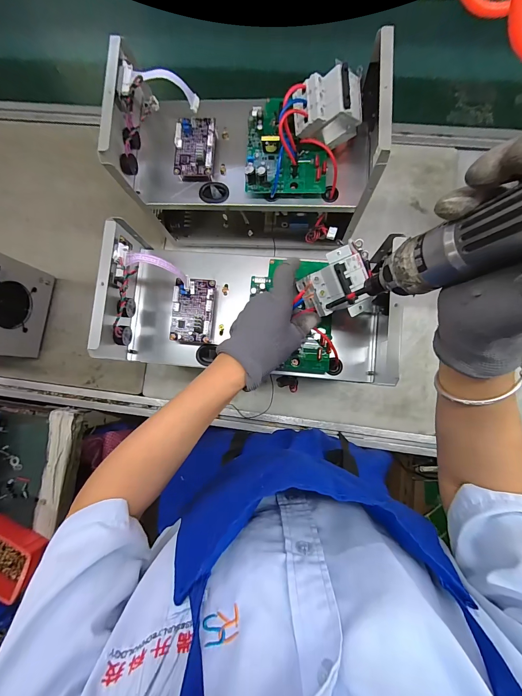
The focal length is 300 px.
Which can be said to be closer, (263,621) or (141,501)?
(263,621)

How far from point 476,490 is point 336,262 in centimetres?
26.4

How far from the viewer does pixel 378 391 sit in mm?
600

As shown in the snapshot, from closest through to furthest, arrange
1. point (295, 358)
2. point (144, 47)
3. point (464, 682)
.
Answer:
point (464, 682), point (295, 358), point (144, 47)

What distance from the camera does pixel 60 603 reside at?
0.679ft

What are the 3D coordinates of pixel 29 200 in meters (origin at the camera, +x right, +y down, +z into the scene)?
(-0.517, -0.329, 0.676)

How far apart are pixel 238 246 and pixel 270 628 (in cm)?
61.8

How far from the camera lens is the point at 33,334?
62.2 centimetres

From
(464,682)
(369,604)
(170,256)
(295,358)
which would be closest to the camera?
(464,682)

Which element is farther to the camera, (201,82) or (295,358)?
(201,82)

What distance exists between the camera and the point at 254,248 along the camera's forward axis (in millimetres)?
653

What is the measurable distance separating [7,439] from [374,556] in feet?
2.410

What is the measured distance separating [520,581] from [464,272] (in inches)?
8.47

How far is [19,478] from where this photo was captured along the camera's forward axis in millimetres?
616

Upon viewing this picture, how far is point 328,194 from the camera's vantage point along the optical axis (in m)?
0.465

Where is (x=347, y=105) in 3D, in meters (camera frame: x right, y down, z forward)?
(0.106, -0.299, 0.371)

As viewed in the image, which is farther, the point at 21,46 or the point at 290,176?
the point at 21,46

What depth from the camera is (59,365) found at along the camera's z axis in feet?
2.163

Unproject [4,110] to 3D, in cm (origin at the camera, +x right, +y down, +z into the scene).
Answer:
(-63.1, -58.5, 74.3)

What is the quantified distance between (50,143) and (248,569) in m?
0.957

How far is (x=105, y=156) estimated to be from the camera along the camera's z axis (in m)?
0.397

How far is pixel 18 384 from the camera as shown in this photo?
2.164 feet

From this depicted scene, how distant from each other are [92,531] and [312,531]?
0.608 ft
